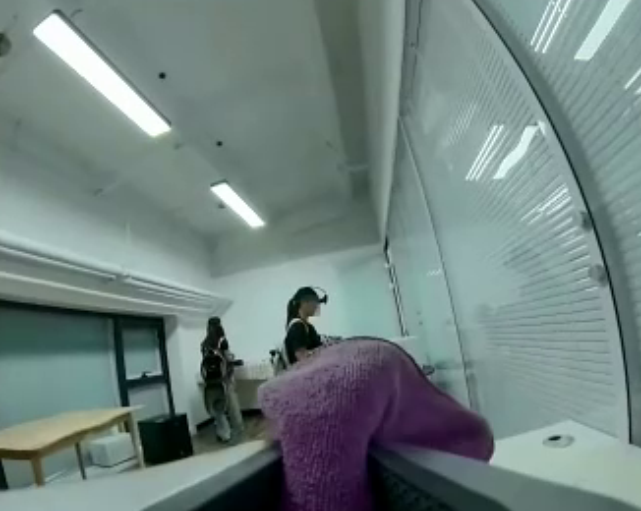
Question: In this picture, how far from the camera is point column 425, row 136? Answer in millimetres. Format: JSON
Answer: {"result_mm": 1459}

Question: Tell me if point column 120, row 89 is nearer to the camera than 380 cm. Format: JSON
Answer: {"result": true}

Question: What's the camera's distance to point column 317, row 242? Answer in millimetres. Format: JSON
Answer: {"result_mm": 4942}

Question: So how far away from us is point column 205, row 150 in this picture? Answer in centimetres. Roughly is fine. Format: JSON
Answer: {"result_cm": 317}

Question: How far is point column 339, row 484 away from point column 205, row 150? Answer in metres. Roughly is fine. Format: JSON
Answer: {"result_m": 3.58}

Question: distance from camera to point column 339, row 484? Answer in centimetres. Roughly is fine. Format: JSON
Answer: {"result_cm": 7}

